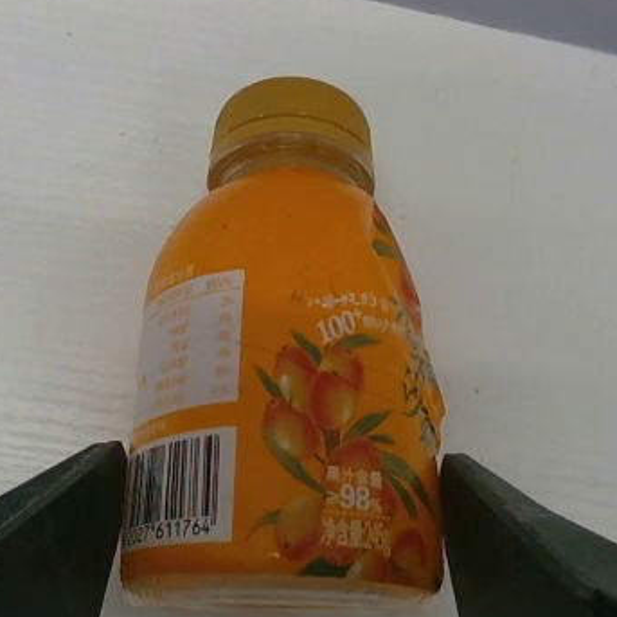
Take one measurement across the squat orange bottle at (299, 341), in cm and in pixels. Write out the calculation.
Real size ≈ 5.8 cm
Endpoints: (139, 340), (423, 343)
Size in the image = √((423 - 139)² + (343 - 340)²) = 284 px
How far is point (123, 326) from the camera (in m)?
0.186
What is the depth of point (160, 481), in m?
0.123
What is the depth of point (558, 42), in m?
0.220
